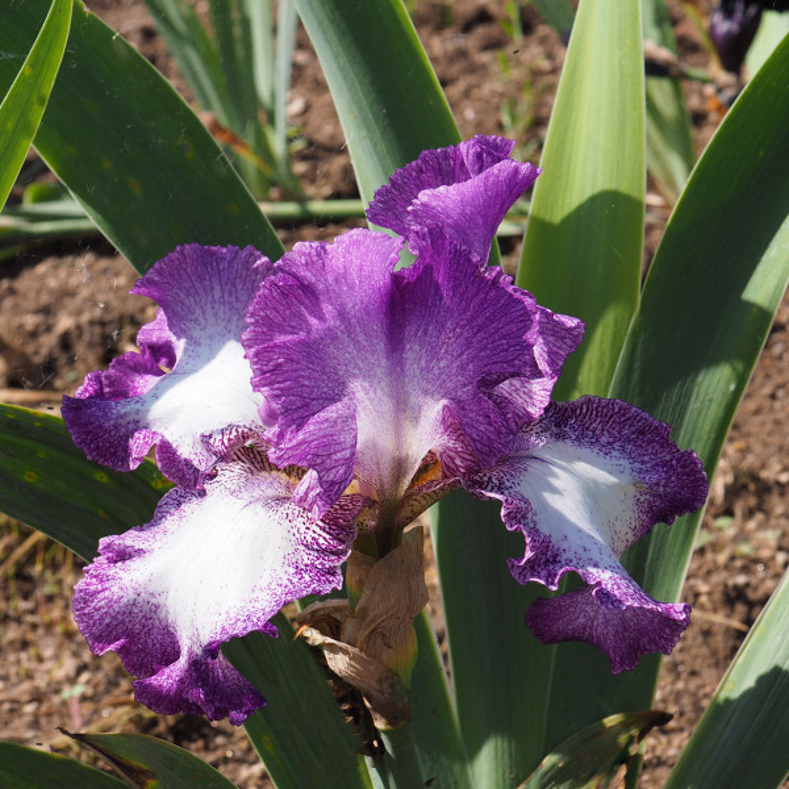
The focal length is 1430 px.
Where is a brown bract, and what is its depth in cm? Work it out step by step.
Position in the image: (375, 627)
Endpoints: (375, 725), (406, 533)
Size in pixels = √((406 - 375)² + (725 - 533)²) = 194 px
Real size ≈ 4.5 cm
Depth = focal length × real size / size in pixels = 1430 × 4.5 / 194 = 33.2 cm
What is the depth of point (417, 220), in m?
0.32
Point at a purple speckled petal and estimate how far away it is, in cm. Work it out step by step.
Position in the image: (393, 362)
Endpoints: (251, 364), (562, 359)
Size in pixels = √((562 - 251)² + (364 - 359)²) = 311 px
Real size ≈ 6.7 cm
Depth = focal length × real size / size in pixels = 1430 × 6.7 / 311 = 30.8 cm
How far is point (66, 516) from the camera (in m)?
0.37
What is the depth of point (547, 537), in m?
0.31
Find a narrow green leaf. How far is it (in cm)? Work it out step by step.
Position in the image: (153, 762)
Endpoints: (65, 733), (234, 788)
Size in pixels = √((234 - 65)² + (788 - 733)²) = 178 px
Real size ≈ 4.4 cm
Depth = focal length × real size / size in pixels = 1430 × 4.4 / 178 = 35.3 cm
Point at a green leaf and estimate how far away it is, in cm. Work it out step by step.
Position in the image: (491, 642)
Endpoints: (464, 492), (509, 784)
Size in pixels = √((509 - 464)² + (784 - 492)²) = 295 px
Real size ≈ 8.3 cm
Depth = focal length × real size / size in pixels = 1430 × 8.3 / 295 = 40.2 cm
